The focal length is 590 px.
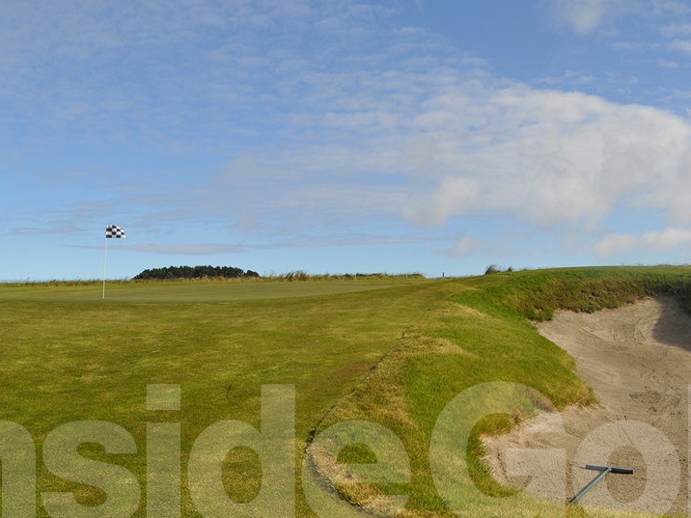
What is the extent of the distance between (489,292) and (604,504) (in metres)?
16.1

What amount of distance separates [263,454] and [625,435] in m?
9.18

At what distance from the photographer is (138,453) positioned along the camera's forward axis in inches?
331

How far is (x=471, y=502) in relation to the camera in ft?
25.5

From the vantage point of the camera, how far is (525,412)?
13173 millimetres

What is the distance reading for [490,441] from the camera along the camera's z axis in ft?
37.3

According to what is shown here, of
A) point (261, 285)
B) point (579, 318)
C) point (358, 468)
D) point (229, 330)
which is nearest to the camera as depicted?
point (358, 468)

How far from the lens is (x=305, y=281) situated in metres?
43.6

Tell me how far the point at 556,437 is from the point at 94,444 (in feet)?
29.7

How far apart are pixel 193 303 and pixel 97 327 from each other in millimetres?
5871

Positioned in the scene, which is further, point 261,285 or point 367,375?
point 261,285

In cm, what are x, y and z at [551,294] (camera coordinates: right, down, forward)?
(928, 162, 2664)

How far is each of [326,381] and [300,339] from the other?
3.80 meters

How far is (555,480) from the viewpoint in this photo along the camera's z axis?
10.4m

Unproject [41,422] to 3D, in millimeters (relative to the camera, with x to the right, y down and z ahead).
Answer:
(-4945, 2668, 9678)

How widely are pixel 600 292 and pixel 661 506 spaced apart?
19410mm

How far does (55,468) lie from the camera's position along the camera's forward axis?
7875 millimetres

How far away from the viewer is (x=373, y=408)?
1046 cm

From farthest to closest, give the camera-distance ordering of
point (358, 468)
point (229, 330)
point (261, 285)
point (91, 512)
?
point (261, 285) > point (229, 330) > point (358, 468) > point (91, 512)

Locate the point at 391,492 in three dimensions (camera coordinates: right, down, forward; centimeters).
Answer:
(60, 307, 783)

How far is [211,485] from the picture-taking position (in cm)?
731

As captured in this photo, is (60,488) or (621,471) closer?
(60,488)

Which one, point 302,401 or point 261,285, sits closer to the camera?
point 302,401
